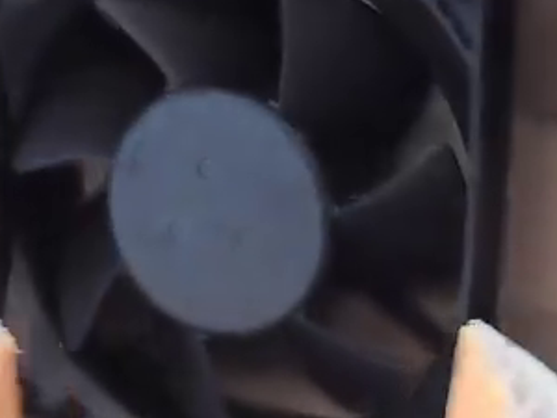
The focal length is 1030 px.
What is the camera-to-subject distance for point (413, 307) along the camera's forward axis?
177 mm

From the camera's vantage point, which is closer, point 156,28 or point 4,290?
point 156,28

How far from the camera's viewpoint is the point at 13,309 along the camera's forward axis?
0.203m

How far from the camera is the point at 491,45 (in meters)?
0.162

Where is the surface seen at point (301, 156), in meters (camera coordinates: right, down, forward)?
(0.004, -0.008, 0.167)

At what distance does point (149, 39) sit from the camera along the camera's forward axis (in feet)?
0.584

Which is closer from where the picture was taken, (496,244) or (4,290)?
(496,244)

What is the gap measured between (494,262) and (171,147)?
0.199 ft

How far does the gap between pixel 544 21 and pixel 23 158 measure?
102 mm

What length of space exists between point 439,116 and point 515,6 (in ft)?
0.084

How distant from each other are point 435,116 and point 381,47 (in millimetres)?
15

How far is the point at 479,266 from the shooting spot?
6.70 inches

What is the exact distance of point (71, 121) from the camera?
0.625 ft

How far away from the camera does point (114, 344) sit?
200 millimetres

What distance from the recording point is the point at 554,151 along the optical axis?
7.05 inches

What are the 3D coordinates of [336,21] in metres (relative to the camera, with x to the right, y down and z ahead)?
(0.010, -0.031, 0.170)

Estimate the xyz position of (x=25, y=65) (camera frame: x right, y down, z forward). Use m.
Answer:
(-0.048, -0.027, 0.189)

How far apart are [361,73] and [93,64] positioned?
0.051 meters

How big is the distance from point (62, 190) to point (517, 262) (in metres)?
0.089

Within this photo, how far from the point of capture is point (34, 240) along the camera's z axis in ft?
0.654
